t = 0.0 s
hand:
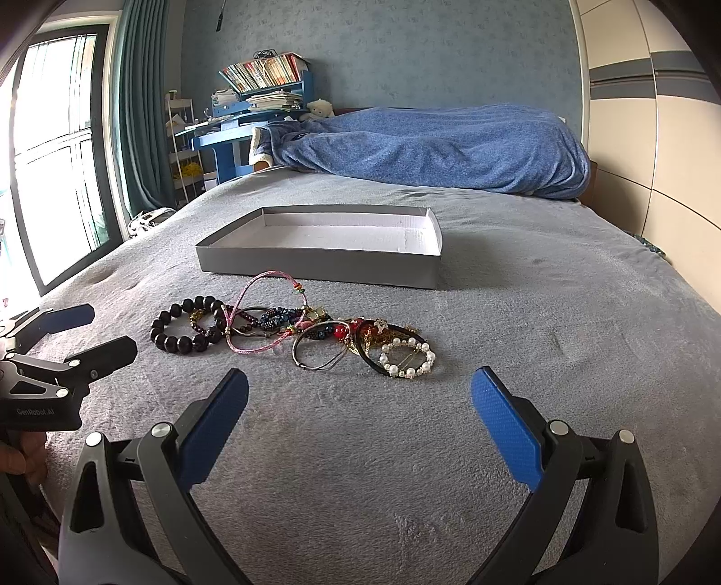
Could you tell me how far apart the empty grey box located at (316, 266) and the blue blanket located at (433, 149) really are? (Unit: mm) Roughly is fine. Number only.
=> 857
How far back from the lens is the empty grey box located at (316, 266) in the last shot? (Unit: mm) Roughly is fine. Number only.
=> 283
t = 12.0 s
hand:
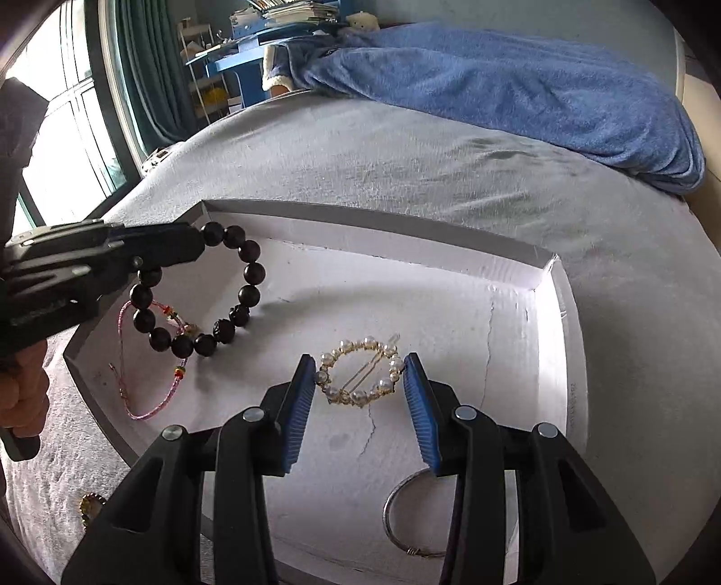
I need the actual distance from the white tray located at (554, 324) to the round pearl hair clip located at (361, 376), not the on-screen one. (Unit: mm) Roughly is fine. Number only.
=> 110
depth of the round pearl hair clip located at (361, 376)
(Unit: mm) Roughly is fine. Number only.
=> 134
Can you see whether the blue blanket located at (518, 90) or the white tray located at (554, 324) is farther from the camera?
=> blue blanket
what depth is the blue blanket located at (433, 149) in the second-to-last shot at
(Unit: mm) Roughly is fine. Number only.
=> 893
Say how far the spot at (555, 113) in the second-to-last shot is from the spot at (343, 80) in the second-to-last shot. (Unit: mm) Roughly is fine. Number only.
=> 1471
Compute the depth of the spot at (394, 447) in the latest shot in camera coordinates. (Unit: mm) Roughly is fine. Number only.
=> 112
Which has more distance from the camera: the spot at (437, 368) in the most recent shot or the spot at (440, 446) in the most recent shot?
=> spot at (437, 368) in the most recent shot
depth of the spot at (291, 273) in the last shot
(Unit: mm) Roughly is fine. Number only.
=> 192
